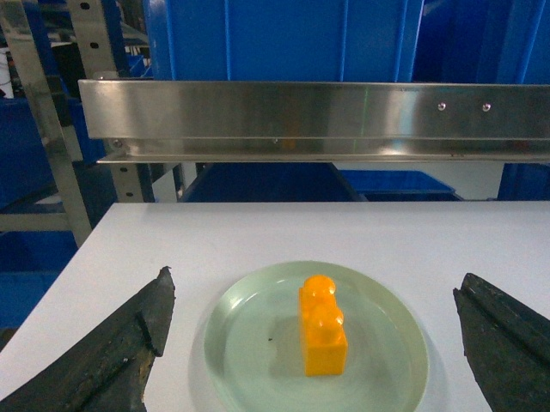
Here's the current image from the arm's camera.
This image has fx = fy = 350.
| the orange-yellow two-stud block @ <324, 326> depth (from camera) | 0.257 m |
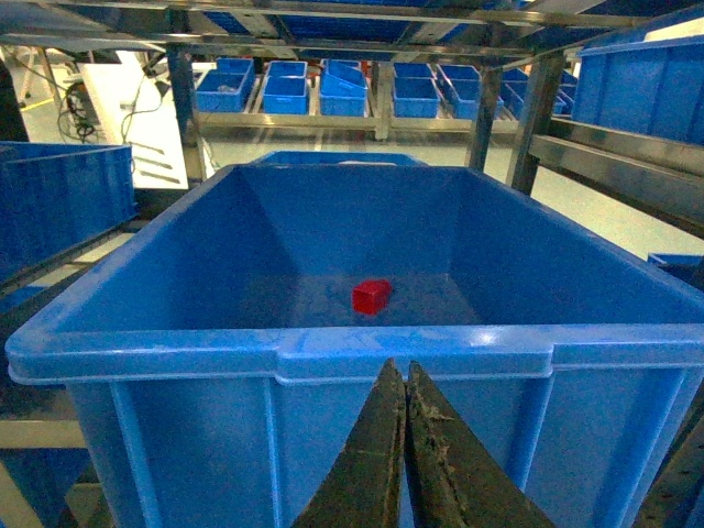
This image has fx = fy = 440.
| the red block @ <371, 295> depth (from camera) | 0.560 m |
